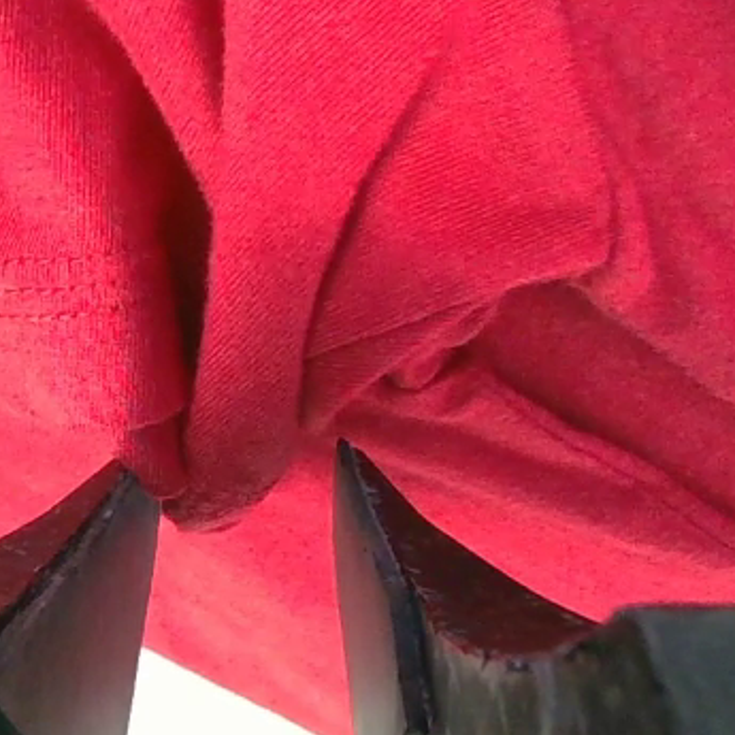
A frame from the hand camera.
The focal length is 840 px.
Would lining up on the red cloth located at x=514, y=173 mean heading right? yes
